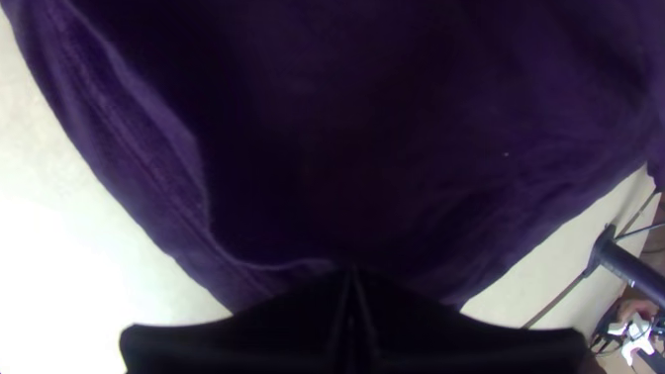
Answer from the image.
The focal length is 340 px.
How far is the spot at pixel (320, 295) away from the spot at pixel (128, 149)? Report lengths in cm. Digits only. 7.2
Find the depth of the spot at pixel (298, 231). Report lengths in cm. Digits only. 11.9
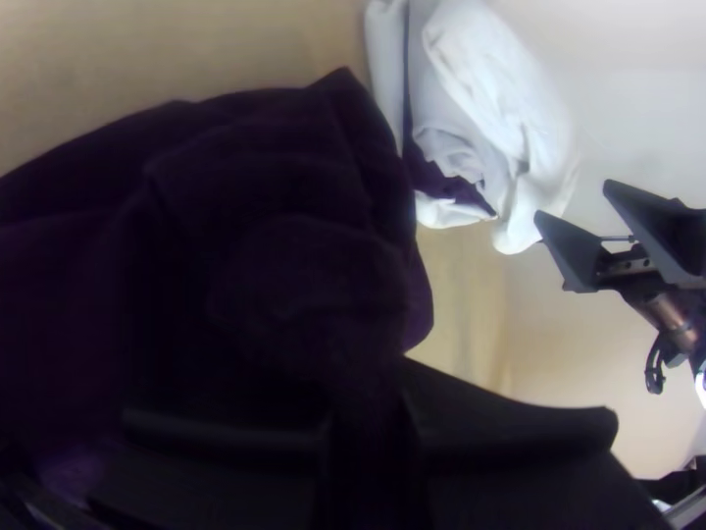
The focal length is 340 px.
How far is the spot at pixel (214, 43) away from the spot at pixel (529, 178)? Report lengths in cm. Digits only. 26.9
Find the depth of the spot at pixel (430, 102). Report lengths in cm. Digits only. 22.1
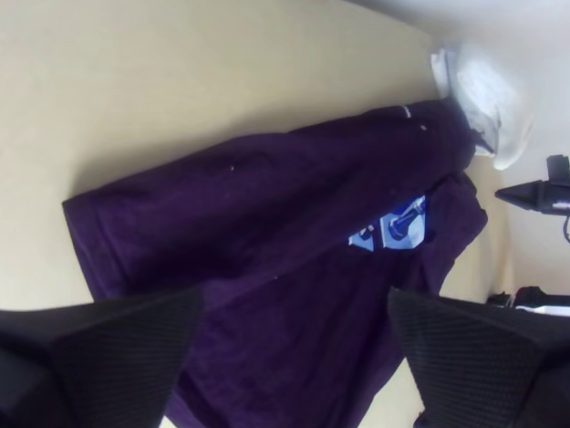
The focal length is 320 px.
How far is the spot at pixel (503, 109) away from the spot at pixel (175, 116)? Report lengths in cm. Digits only. 62.9
Find the depth of the spot at pixel (175, 359). Report lengths in cm. Digits only. 8.6
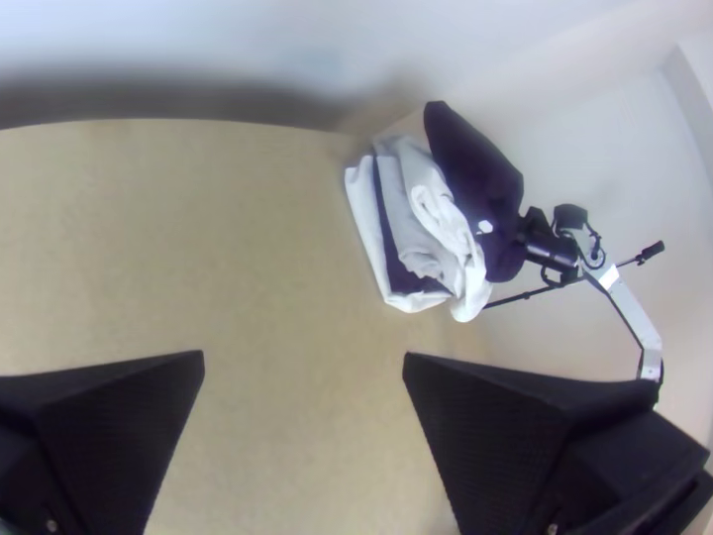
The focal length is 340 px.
How far is the spot at pixel (268, 346) away from the spot at pixel (23, 194)? Report lengths in cm. Digits only. 25.2
Find the depth of the spot at pixel (276, 53). Report lengths in cm. Digits only. 47.6
